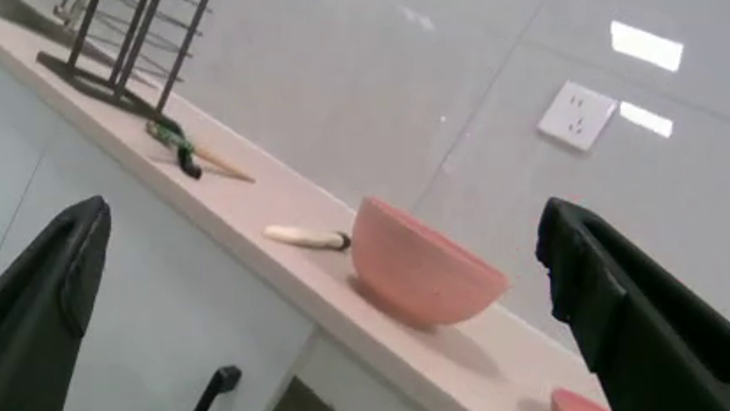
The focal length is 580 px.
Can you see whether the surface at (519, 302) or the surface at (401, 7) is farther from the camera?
The surface at (401, 7)
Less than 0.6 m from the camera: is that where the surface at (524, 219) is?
Nope
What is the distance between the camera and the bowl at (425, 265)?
~0.457 m
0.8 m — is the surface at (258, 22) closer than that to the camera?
Nope
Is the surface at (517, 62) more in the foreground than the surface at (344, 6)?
Yep
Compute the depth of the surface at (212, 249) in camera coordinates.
~0.480 m
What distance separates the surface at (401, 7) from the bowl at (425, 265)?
~0.787 m
